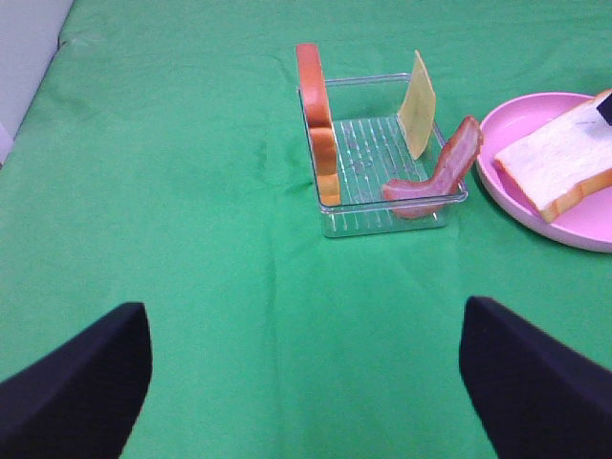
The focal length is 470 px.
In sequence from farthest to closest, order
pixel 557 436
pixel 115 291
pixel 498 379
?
1. pixel 115 291
2. pixel 498 379
3. pixel 557 436

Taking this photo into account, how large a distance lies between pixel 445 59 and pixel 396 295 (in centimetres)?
37.5

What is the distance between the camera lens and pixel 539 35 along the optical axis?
0.67 meters

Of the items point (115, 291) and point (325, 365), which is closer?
point (325, 365)

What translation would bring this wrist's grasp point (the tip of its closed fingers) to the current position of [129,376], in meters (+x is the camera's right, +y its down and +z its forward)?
(-0.039, 0.006, -0.014)

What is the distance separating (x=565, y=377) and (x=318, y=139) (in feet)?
1.09

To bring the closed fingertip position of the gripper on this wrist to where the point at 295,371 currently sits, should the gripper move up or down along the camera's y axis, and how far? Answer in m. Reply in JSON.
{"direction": "down", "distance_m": 0.093}

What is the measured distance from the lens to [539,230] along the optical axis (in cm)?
43.1

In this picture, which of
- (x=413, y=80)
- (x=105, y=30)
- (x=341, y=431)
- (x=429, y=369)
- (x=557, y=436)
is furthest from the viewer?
(x=105, y=30)

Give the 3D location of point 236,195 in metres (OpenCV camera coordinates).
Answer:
(-0.069, -0.013, 0.481)

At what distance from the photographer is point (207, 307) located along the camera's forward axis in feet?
1.31

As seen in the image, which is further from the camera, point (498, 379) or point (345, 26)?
point (345, 26)

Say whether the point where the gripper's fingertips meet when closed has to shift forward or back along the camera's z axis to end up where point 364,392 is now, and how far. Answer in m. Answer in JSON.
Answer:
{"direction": "forward", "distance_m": 0.231}

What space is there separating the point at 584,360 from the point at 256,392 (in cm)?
30.0

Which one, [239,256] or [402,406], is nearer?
[402,406]

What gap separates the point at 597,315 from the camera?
0.39 metres

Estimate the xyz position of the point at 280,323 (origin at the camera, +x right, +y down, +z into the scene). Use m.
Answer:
(-0.019, 0.095, 0.389)

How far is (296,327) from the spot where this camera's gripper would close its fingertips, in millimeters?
273

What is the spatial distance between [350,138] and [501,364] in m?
0.45

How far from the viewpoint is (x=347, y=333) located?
0.38m

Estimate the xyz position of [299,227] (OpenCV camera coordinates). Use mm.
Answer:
(-4, 18, 453)

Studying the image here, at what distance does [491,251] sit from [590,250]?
82 millimetres

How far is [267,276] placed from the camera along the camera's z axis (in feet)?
1.37

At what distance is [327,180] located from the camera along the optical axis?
435 mm

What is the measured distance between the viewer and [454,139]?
1.413 ft

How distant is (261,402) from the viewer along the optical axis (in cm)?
34.8

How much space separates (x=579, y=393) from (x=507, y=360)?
2.2 cm
